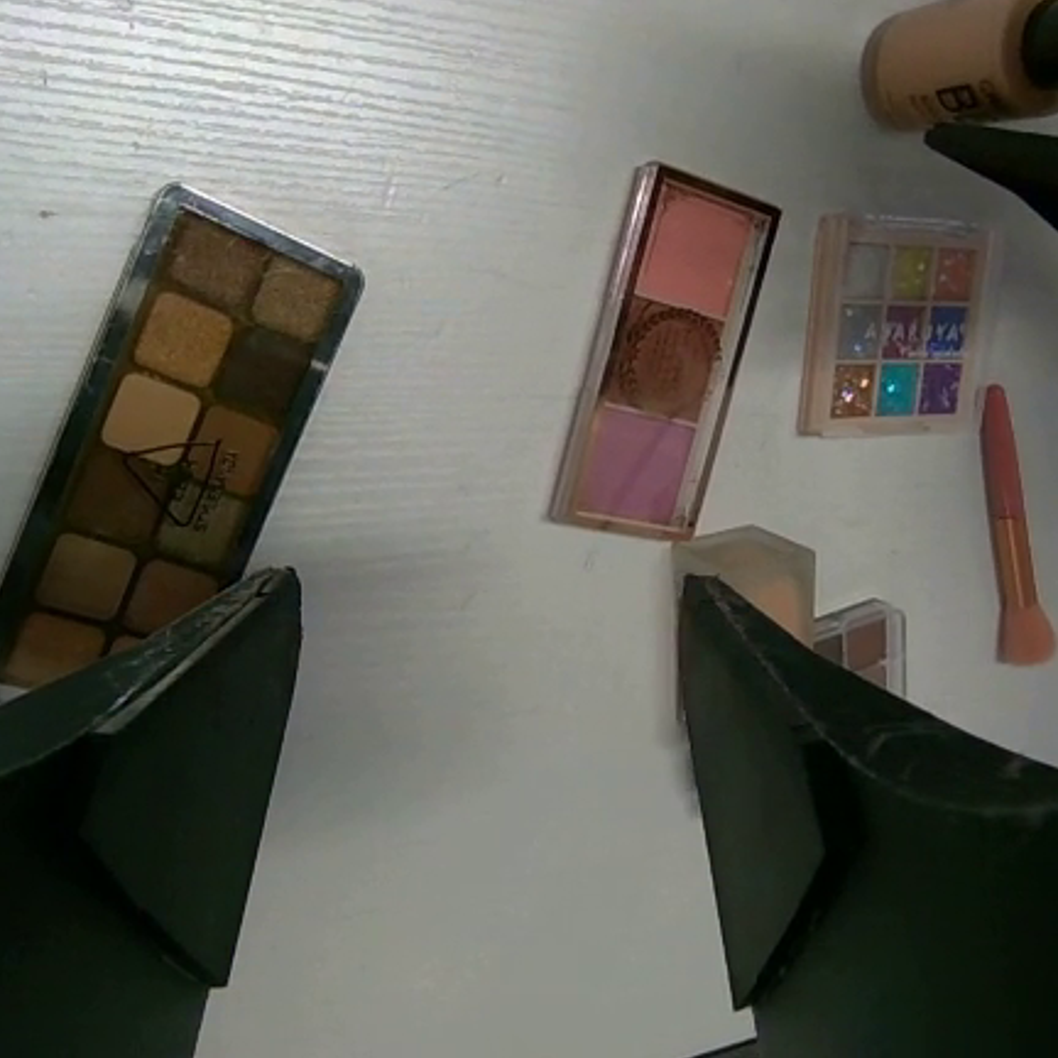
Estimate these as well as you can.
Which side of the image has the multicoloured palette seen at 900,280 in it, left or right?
right
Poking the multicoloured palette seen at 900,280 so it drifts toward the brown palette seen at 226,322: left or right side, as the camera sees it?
right
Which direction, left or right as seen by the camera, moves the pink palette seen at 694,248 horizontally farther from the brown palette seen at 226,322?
right
